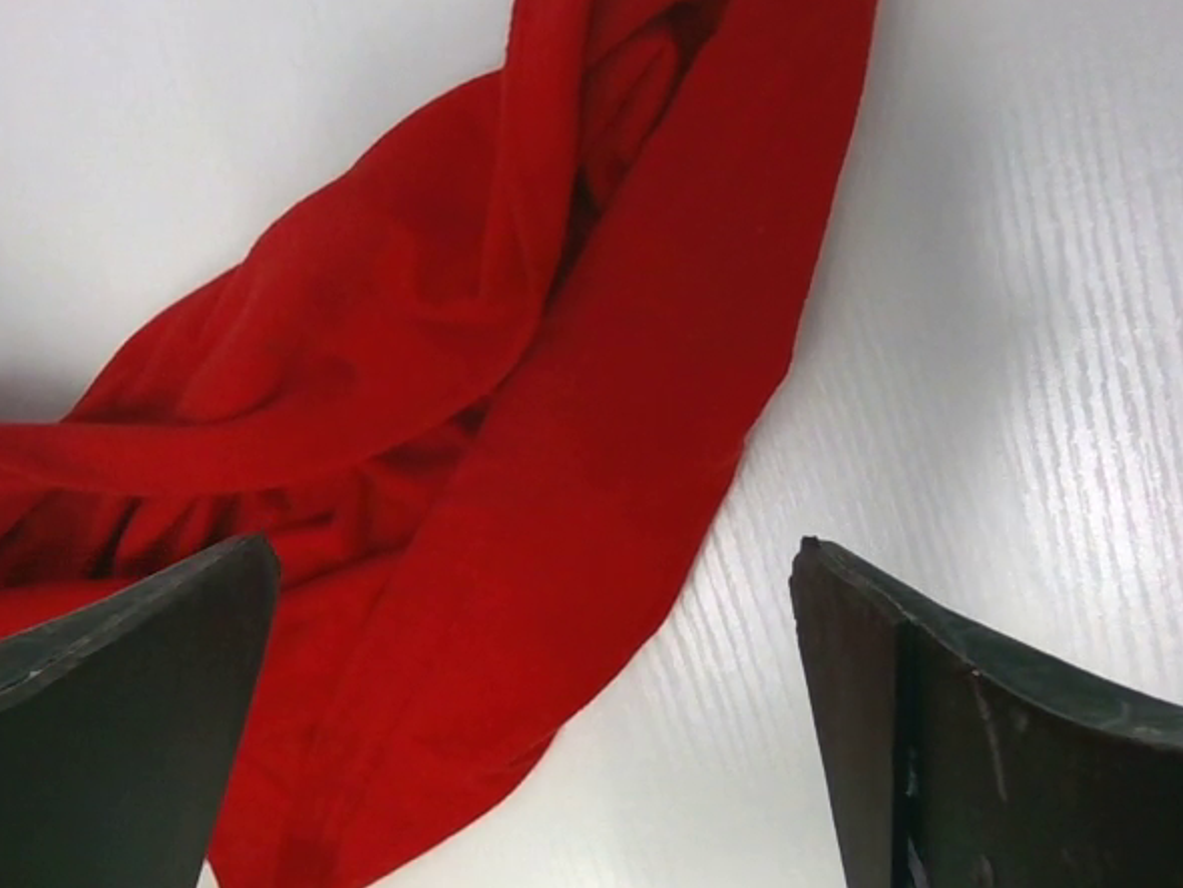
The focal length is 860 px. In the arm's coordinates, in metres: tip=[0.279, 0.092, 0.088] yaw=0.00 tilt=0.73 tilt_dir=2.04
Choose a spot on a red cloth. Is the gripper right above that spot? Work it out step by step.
Red cloth: pixel (450, 393)
Going straight down, the gripper lands at: (639, 467)
Error right in the image ≈ -0.048 m
Error up in the image ≈ 0.016 m
Image right, in the arm's axes = (cos(yaw), sin(yaw)) = (cos(0.00), sin(0.00)) = (1.000, 0.000)
Image up, in the arm's axes = (-sin(yaw), cos(yaw)) = (0.000, 1.000)
Move = error right · image right + error up · image up = -0.048 · (1.000, 0.000) + 0.016 · (0.000, 1.000) = (-0.048, 0.016) m
New position = tip + move = (0.279, 0.092) + (-0.048, 0.016) = (0.231, 0.108) m
Length of the move = √((-0.048)² + 0.016²) = 0.051 m
Lined up (within 0.02 m)? 0.051 ≥ 0.02, so no
